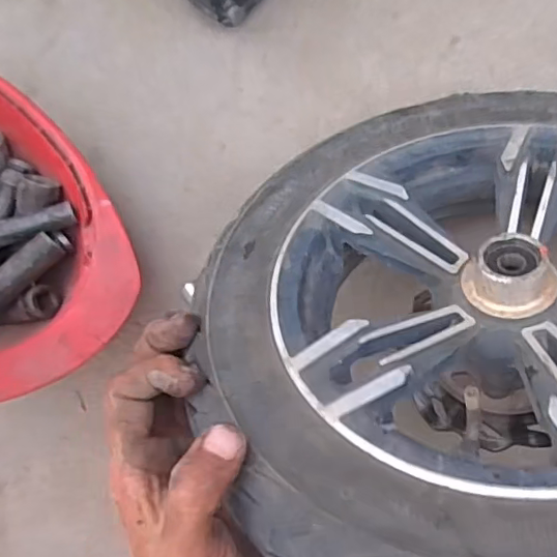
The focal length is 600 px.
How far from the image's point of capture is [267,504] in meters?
0.27

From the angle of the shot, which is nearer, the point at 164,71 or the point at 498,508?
the point at 498,508

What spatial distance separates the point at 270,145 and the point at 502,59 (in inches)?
8.38

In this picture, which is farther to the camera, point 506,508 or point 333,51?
point 333,51

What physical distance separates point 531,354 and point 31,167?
17.71 inches

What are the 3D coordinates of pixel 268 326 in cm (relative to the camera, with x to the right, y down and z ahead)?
(-0.3, 2.7, 33.4)

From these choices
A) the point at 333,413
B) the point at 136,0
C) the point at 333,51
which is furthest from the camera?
the point at 136,0

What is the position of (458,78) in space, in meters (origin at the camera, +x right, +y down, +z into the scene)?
(0.156, -0.171, 0.506)

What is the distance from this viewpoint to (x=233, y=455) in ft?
0.88

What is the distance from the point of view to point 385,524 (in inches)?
9.33

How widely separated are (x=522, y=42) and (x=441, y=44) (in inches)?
2.71

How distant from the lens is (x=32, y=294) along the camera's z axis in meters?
0.51

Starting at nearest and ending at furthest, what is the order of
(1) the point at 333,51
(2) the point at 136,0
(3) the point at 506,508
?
(3) the point at 506,508
(1) the point at 333,51
(2) the point at 136,0

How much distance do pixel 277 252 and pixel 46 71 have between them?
36.2cm

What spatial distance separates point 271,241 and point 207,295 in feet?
0.18

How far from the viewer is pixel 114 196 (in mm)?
576

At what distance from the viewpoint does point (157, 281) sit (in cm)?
56.7

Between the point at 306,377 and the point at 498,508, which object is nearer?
the point at 498,508

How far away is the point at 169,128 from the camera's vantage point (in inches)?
22.41

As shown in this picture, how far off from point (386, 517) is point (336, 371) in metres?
0.09

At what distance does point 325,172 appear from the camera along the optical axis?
41.8cm

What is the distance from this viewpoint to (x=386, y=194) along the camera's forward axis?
39.1 centimetres

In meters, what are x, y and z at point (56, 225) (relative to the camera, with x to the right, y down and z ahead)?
(-0.172, -0.040, 0.531)
